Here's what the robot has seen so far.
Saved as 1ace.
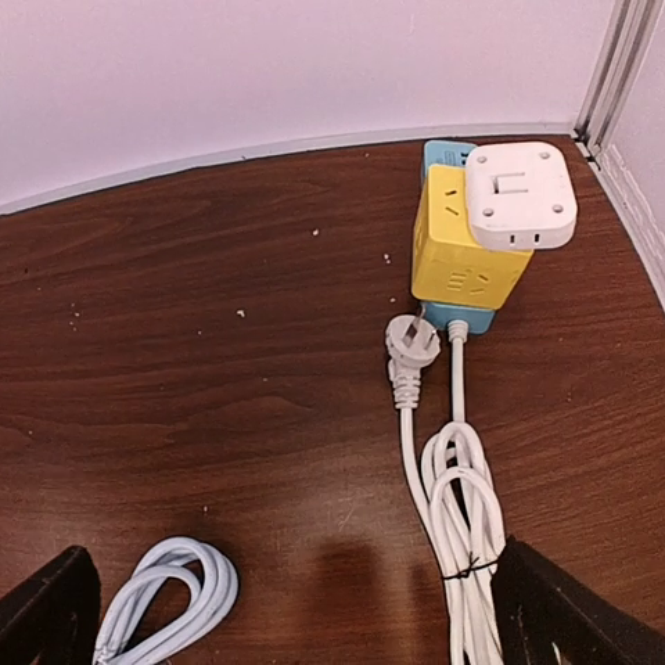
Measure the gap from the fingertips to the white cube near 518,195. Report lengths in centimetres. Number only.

21.2

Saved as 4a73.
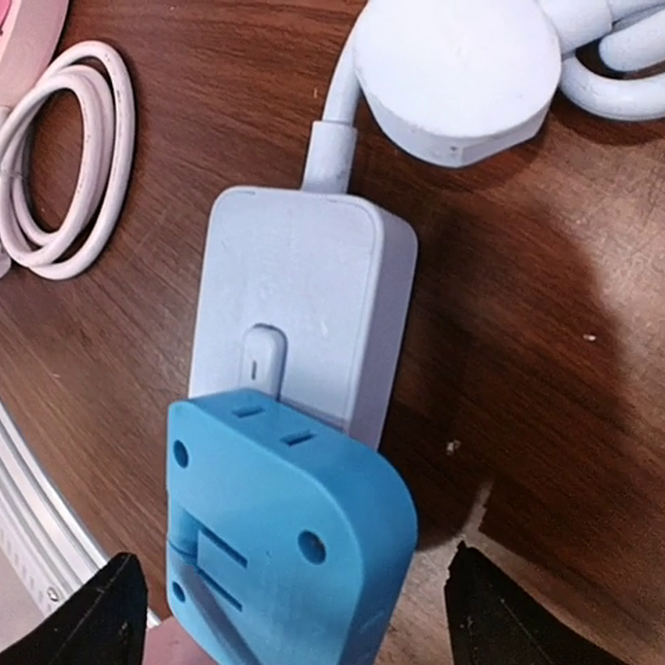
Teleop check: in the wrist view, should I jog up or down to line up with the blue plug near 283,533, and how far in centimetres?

up: 2.8

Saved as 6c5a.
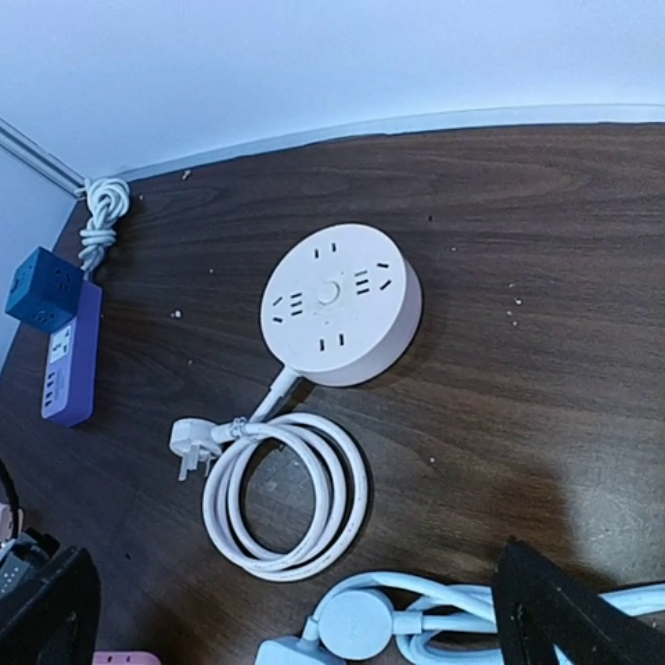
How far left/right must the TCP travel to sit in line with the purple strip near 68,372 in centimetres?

left: 21.6

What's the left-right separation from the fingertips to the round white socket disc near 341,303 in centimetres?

right: 2.8

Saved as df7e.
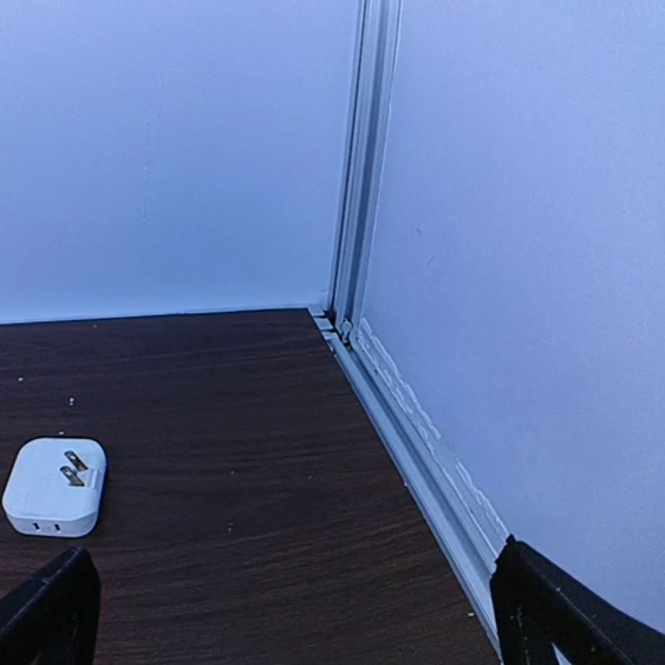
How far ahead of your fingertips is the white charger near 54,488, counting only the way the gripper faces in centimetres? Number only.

11.4

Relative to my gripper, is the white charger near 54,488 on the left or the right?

left

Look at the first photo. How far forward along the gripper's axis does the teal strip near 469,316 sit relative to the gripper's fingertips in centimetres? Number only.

20.1

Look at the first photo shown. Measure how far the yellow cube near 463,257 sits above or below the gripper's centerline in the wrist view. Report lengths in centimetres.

up: 2.8

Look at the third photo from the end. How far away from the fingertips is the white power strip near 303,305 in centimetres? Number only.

5.9

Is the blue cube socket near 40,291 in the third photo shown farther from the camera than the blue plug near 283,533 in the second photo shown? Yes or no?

Yes.

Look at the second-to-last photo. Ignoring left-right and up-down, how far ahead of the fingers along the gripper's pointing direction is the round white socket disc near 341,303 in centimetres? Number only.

19.6

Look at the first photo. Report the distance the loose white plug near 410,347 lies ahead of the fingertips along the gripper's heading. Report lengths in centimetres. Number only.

18.1

